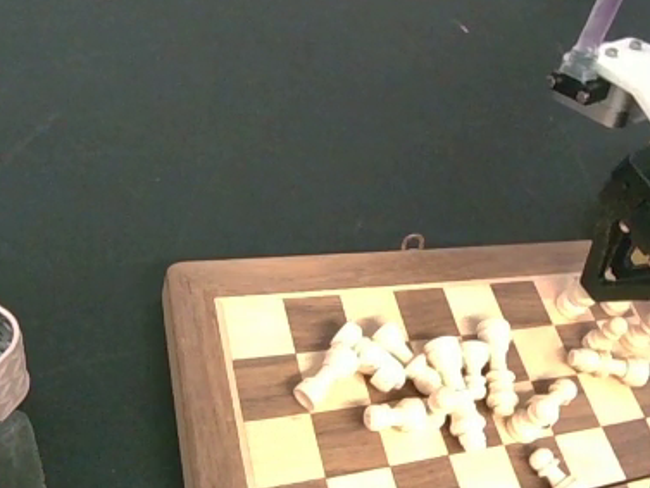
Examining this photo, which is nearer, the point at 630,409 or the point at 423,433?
the point at 423,433

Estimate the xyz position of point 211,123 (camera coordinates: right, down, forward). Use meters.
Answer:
(-0.071, -0.076, 0.426)

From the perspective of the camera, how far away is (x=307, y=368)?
1.049 feet

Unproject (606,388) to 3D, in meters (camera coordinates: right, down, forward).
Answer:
(0.152, 0.078, 0.362)

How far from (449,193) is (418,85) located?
0.105 meters

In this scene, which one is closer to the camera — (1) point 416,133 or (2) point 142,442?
(2) point 142,442

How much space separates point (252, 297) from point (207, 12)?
0.253 meters

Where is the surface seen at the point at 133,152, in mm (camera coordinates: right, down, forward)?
(-111, -53, 396)

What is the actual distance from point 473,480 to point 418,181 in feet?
0.672

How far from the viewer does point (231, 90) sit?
44.9 cm

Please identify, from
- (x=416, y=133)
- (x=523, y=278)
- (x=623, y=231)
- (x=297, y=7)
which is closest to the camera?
(x=623, y=231)

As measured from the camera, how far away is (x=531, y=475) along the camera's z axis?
1.048ft

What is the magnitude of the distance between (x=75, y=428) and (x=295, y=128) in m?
0.232

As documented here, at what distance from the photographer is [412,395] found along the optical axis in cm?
32.6

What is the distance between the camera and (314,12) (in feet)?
1.726

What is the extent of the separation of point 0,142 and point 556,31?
1.582 ft

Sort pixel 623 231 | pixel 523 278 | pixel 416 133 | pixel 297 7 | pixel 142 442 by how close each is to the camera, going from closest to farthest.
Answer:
1. pixel 142 442
2. pixel 623 231
3. pixel 523 278
4. pixel 416 133
5. pixel 297 7

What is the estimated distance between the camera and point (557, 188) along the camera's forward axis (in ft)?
1.595

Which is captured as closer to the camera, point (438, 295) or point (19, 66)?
point (438, 295)

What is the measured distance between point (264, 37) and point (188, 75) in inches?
2.97

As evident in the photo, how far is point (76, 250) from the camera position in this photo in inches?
13.73

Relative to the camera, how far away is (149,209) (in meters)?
0.376

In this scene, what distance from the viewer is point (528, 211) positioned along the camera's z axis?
1.520 feet
